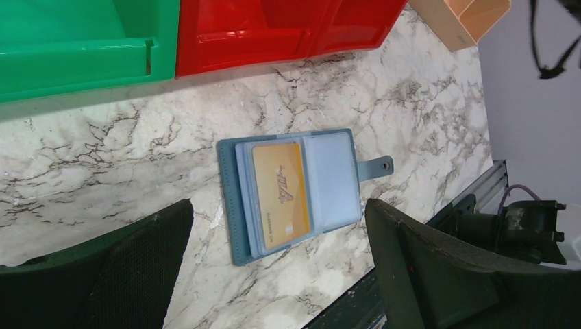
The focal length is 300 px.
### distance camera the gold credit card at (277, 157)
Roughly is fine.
26cm

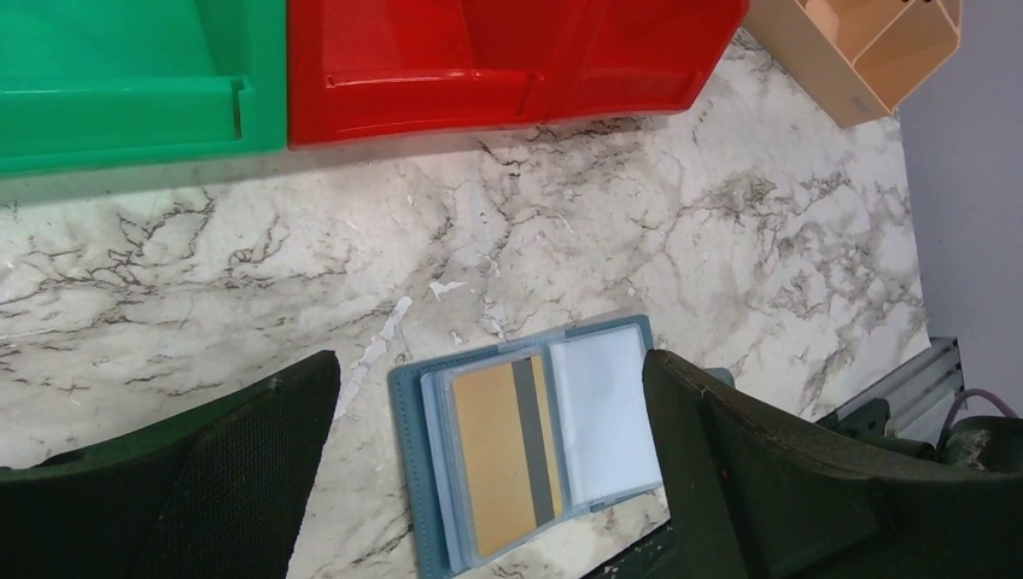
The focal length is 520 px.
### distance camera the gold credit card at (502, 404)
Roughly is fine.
25cm

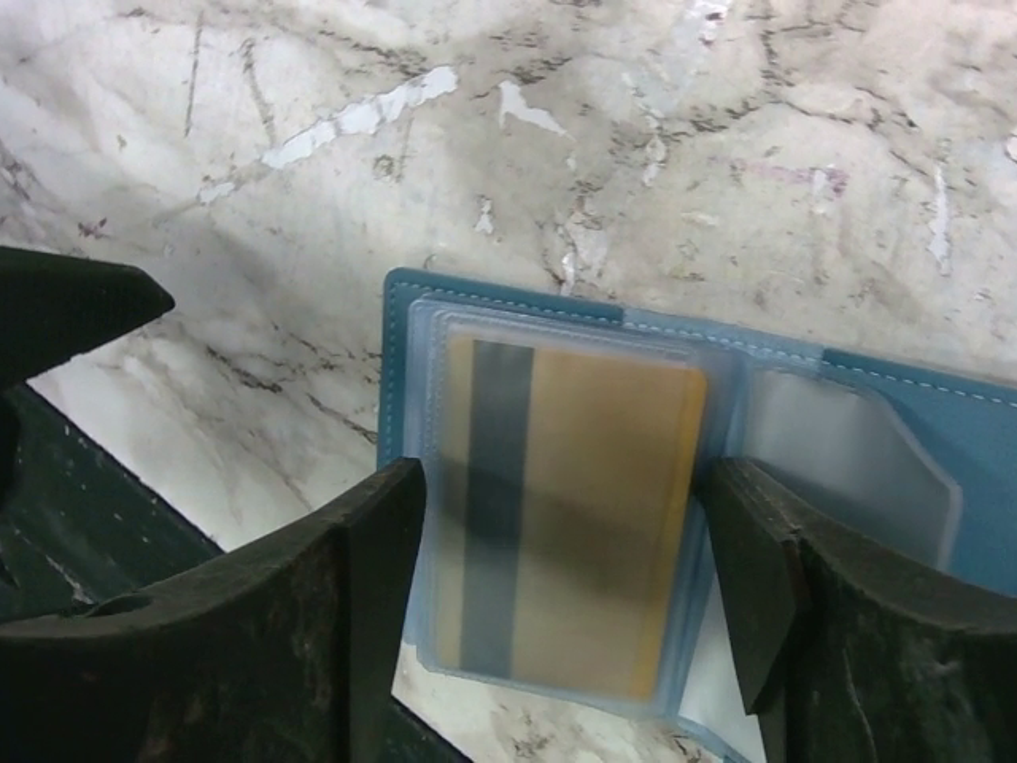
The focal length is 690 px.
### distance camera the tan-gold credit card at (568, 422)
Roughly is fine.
14cm

